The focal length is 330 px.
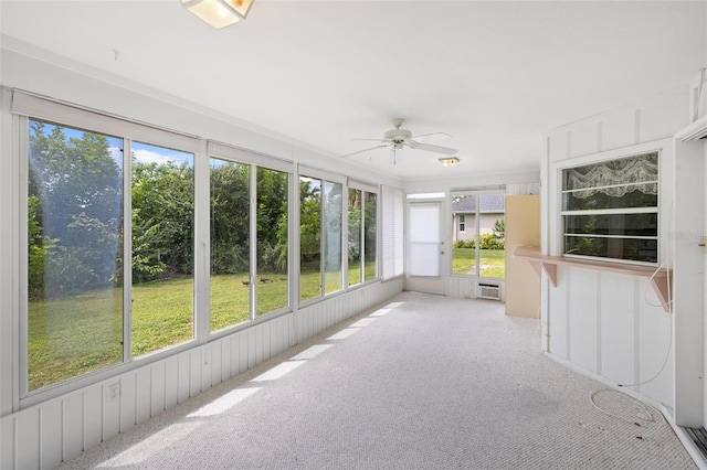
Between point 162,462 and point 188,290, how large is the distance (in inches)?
51.0

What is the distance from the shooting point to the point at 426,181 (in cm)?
687

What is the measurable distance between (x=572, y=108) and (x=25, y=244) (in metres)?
4.12

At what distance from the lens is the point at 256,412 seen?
8.37 ft

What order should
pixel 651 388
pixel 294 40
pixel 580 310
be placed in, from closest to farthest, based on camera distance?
1. pixel 294 40
2. pixel 651 388
3. pixel 580 310

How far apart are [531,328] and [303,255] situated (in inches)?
131

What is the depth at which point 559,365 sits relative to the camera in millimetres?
3367

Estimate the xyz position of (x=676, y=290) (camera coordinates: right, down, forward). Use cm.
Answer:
(224, 39, 228)

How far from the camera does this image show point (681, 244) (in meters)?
2.25

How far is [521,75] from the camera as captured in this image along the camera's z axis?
88.5 inches

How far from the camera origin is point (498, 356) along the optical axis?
361 centimetres

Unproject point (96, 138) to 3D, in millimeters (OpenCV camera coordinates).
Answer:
(-1775, -668, 2273)

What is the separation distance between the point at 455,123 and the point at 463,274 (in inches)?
158

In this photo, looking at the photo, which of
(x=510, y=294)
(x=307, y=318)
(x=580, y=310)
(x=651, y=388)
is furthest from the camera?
(x=510, y=294)

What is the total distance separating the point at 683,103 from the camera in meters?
2.46

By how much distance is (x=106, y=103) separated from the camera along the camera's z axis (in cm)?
225

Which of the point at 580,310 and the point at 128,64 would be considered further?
the point at 580,310

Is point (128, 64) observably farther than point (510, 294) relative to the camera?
No

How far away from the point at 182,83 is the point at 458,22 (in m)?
1.89

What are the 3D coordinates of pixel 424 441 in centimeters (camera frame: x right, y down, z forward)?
(47, 137, 218)

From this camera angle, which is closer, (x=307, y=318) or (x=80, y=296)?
(x=80, y=296)

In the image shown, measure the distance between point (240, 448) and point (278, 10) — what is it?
8.36 feet

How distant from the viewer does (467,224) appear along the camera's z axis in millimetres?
6387
